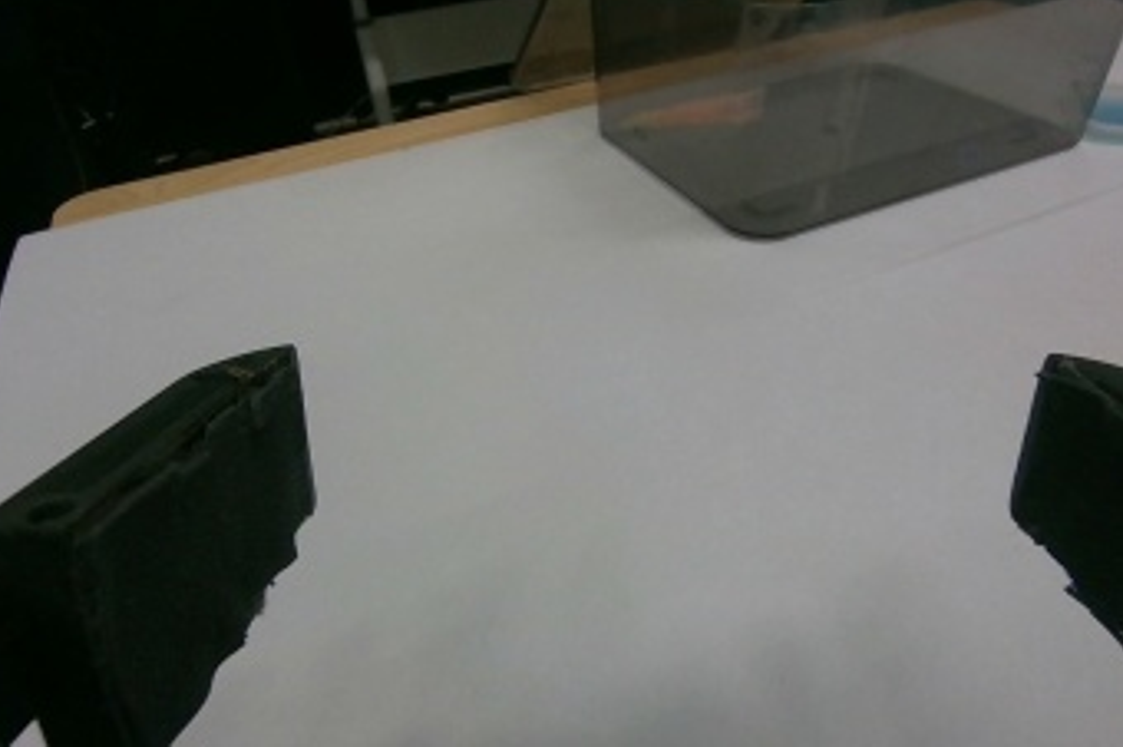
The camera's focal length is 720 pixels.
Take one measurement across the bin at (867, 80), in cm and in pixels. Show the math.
Real span ≈ 25.9 cm
Edges: (596, 95), (1098, 95)
Span in pixels = 1098 - 596 = 502 px
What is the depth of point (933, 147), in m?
0.330
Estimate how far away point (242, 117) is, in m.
1.594
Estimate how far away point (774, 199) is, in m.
0.307
